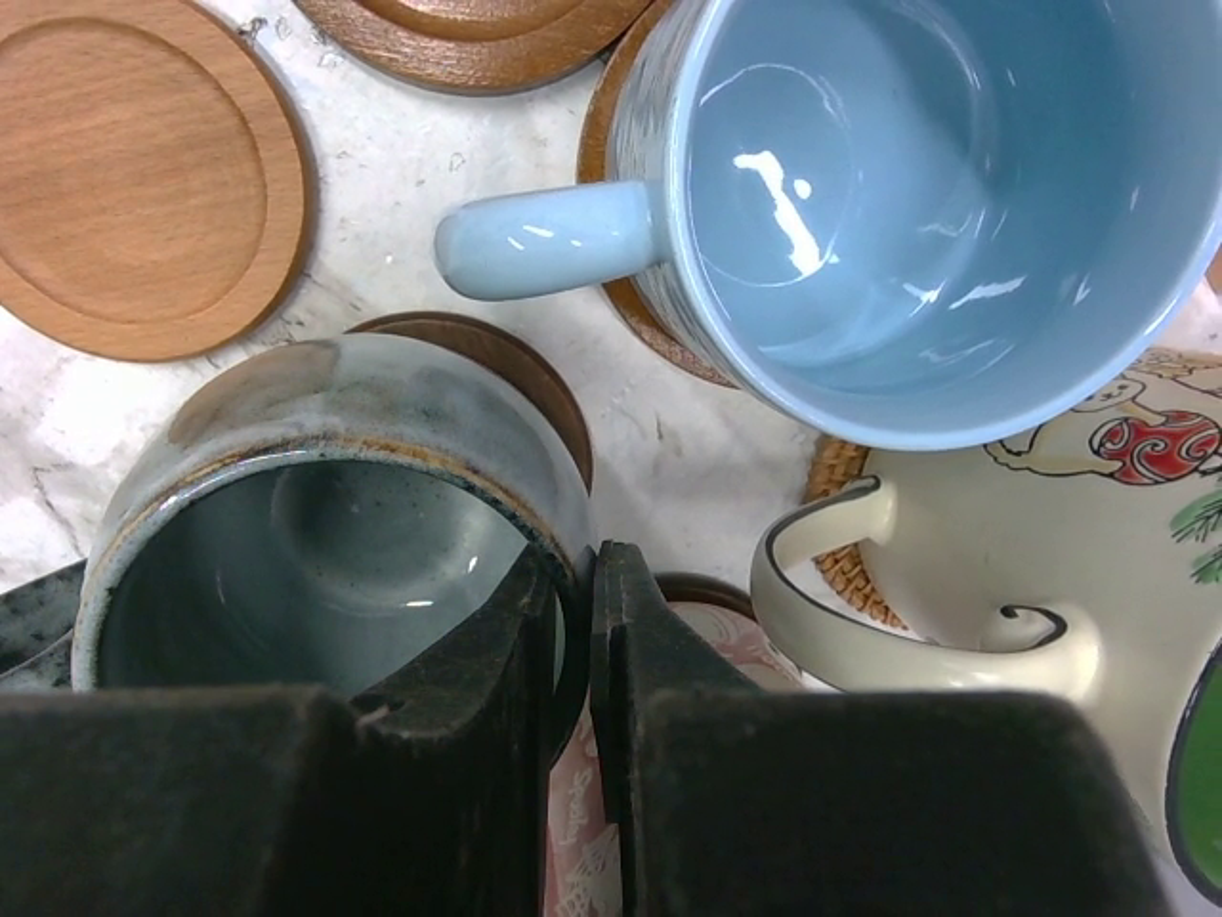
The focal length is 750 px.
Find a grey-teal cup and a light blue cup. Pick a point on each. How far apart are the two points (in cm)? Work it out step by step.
Grey-teal cup: at (350, 488), depth ≈ 18.5 cm
Light blue cup: at (919, 218), depth ≈ 19.1 cm
Gap in the image plane ≈ 15.9 cm
Depth gap = 19.1 - 18.5 = 0.6 cm
Straight-line distance = √(gap in the image plane² + depth gap²) = √(15.9² + 0.6²) = 15.9 cm
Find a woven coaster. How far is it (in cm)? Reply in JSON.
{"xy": [837, 463], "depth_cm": 22.4}
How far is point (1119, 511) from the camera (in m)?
0.141
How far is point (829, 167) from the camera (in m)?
0.193
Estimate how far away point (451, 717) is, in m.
0.068
